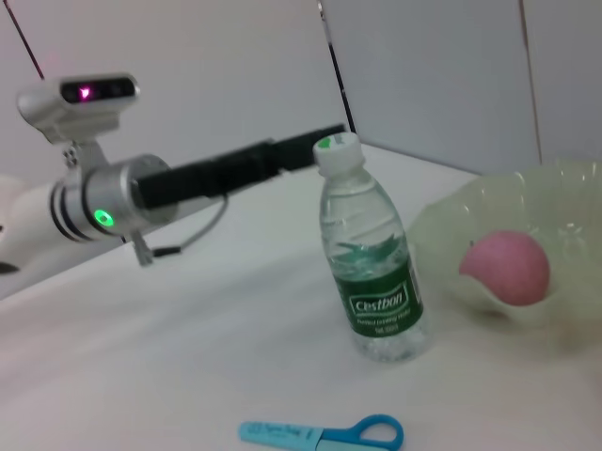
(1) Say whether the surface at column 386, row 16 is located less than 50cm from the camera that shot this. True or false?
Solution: False.
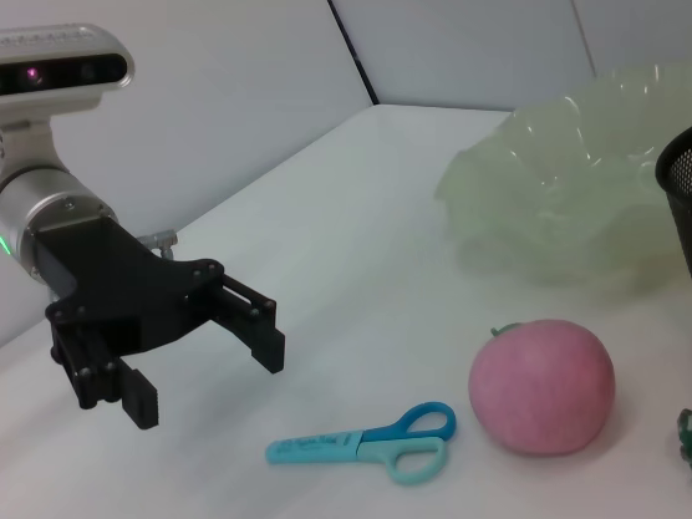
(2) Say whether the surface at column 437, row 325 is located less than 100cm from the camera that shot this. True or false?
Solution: True.
